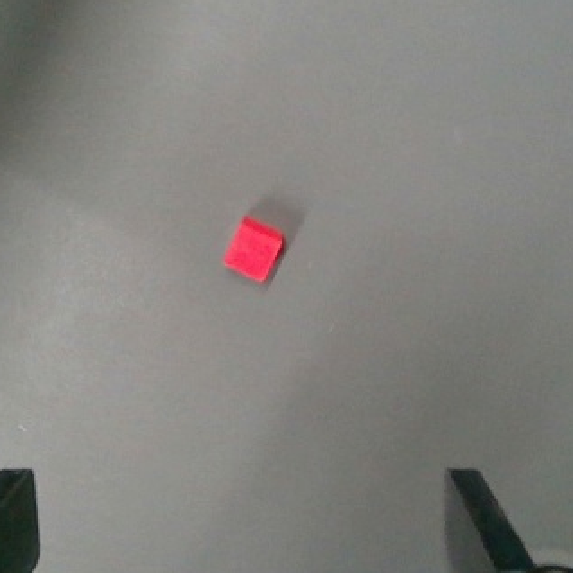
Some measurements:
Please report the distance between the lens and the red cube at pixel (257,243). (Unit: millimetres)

It's roughly 567 mm from the lens.

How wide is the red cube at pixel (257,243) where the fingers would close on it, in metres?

Roughly 0.040 m.

